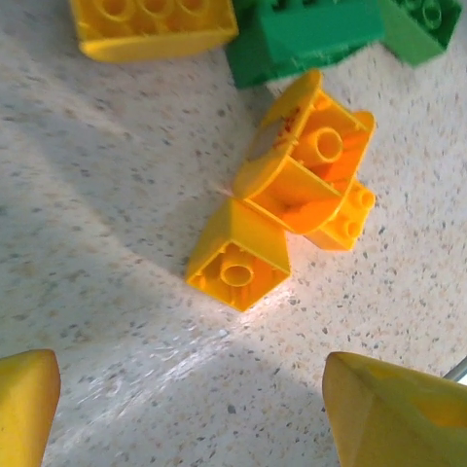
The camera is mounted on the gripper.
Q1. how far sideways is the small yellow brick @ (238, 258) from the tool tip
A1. right: 1.9 centimeters

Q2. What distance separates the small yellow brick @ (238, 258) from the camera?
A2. 15.2 centimeters

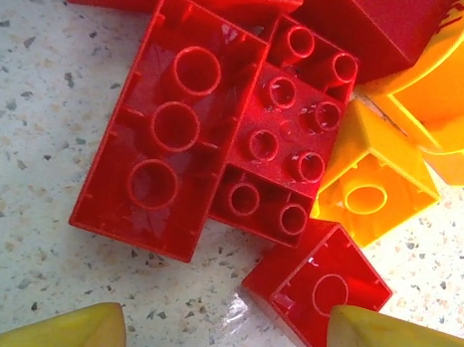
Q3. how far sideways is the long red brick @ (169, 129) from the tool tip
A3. left: 1.5 centimeters

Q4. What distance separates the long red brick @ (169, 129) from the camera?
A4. 10.3 centimeters

